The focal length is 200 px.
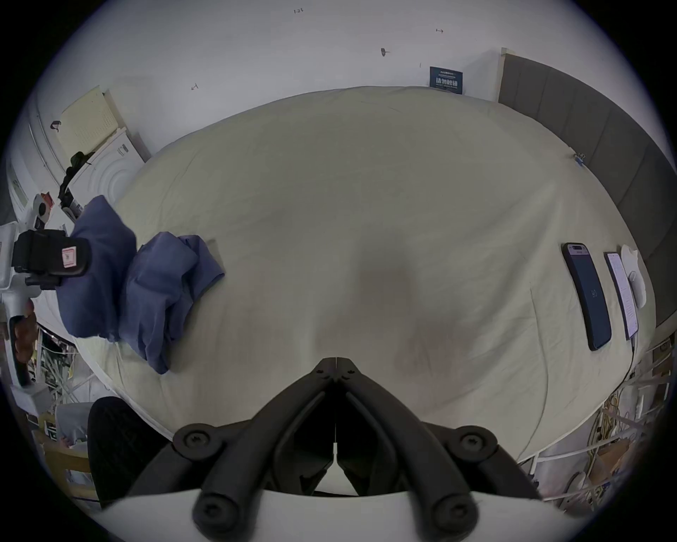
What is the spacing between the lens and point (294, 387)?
6.9 cm

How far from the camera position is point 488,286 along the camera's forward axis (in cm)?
15.1

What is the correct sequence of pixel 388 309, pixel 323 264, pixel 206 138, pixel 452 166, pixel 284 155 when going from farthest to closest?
pixel 206 138 → pixel 284 155 → pixel 452 166 → pixel 323 264 → pixel 388 309

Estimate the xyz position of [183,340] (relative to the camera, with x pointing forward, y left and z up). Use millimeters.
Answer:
(175, 178, -79)

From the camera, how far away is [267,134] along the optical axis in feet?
1.28

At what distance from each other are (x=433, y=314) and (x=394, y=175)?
0.19 metres

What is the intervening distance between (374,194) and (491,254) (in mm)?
148

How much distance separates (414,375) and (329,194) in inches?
8.49

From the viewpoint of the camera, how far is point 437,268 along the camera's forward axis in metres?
0.17

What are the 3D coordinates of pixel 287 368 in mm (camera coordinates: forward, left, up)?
(150, 43, -80)

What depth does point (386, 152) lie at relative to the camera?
27.0cm

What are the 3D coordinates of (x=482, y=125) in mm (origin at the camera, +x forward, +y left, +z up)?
(316, -352, 358)

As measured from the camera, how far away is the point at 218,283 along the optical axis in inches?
7.88

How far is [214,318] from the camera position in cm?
18.1

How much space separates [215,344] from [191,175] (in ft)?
1.40

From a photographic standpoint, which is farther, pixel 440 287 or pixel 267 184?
pixel 267 184

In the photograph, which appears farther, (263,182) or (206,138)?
(206,138)

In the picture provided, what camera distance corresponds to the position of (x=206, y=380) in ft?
0.50

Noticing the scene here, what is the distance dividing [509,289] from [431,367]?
108 millimetres

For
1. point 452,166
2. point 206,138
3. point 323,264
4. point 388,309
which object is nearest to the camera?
point 388,309

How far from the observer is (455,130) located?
0.30 meters

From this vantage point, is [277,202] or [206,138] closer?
[277,202]

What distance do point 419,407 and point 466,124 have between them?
542mm
